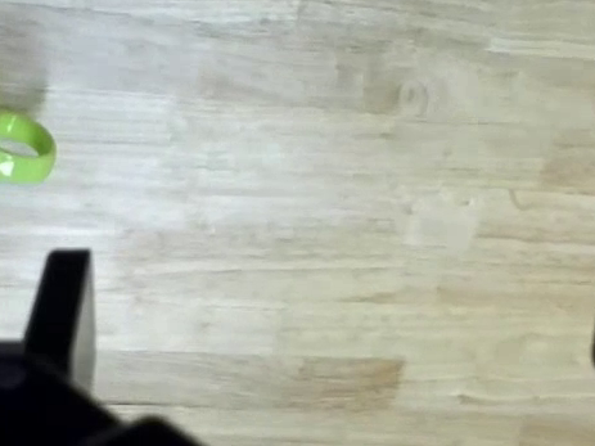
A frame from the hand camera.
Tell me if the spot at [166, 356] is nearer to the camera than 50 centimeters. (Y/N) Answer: N
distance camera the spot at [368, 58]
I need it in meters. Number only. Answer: 0.633
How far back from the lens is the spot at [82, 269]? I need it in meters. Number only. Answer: 0.142
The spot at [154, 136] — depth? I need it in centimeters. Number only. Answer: 61.8
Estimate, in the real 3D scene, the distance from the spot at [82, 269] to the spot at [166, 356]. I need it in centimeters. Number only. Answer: 57.6
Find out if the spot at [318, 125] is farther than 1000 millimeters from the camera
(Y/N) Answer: N
